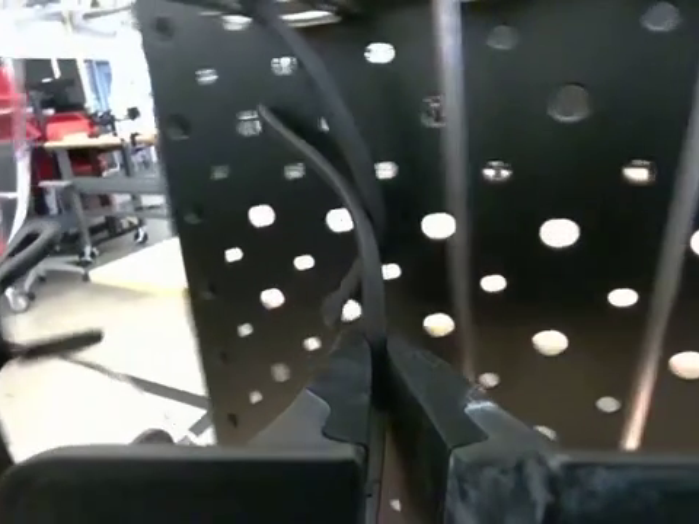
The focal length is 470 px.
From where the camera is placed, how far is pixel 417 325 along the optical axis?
125 millimetres

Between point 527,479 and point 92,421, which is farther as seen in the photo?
point 92,421

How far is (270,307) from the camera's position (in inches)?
5.72

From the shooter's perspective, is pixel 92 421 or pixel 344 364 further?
pixel 92 421

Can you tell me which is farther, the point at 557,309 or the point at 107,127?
the point at 107,127

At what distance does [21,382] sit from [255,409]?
2561 mm

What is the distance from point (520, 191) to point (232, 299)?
0.305 ft

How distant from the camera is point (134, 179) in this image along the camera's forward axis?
343.8cm

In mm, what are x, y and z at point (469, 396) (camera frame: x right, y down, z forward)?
(18, 21, 73)

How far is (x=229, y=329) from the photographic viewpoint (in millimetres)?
155

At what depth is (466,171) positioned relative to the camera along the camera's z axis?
0.351ft

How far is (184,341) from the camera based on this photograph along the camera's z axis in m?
2.411

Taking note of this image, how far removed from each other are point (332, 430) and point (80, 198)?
409.4cm

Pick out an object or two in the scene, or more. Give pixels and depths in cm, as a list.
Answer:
- peg board [562, 219]: 10.1 cm

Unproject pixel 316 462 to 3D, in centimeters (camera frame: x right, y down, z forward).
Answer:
(-0.2, 1.5, 3.4)

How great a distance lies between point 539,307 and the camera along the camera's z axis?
110 millimetres

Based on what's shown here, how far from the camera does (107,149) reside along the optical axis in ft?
11.471

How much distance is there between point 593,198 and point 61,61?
4357 millimetres
